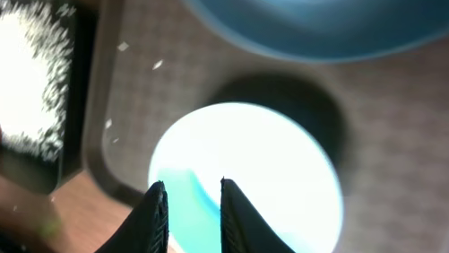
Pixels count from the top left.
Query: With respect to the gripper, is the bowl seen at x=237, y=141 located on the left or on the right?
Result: right
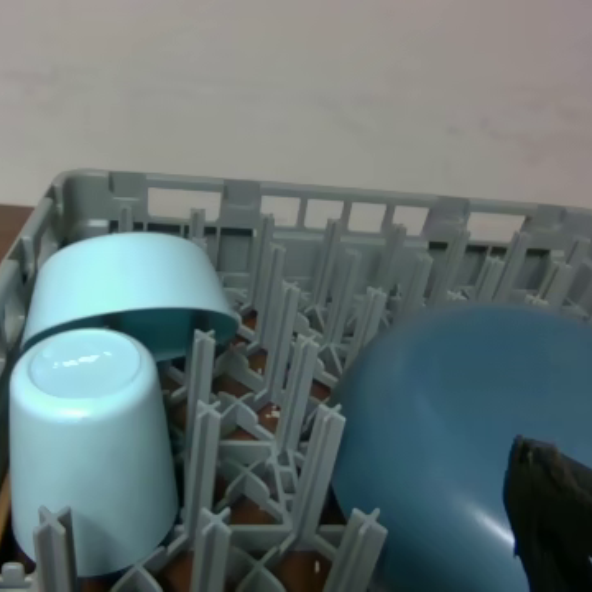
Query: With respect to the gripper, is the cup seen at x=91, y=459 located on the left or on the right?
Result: left
